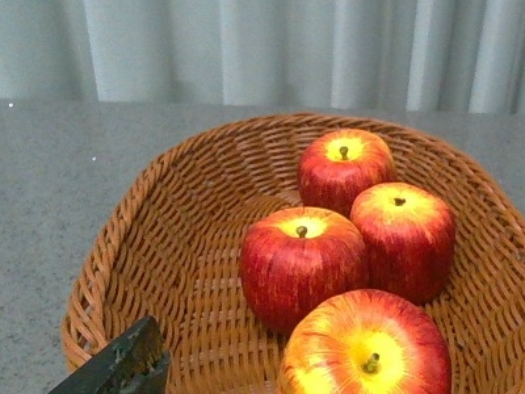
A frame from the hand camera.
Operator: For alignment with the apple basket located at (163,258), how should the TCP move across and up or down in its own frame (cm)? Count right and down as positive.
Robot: -10.8, 11.5
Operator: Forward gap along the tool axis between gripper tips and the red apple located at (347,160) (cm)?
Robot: 24.6
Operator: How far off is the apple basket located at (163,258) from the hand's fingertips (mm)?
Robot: 245
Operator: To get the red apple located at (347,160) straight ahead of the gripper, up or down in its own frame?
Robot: down
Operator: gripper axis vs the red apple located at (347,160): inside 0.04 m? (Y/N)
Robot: N
